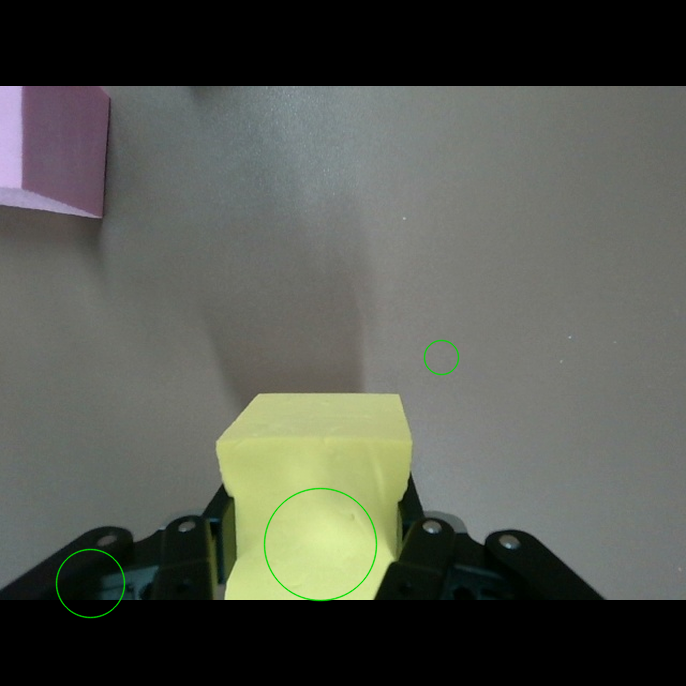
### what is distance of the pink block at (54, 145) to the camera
170 millimetres.

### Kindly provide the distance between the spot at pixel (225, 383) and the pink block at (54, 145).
131 millimetres.

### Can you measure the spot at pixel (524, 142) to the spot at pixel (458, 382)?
137 millimetres.

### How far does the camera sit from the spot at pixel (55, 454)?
229 millimetres.

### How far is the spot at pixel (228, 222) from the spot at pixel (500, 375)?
174 millimetres.

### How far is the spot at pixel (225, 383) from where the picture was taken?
231 millimetres.

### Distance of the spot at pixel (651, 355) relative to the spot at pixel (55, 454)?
350 millimetres.

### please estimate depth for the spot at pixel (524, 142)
225 millimetres.

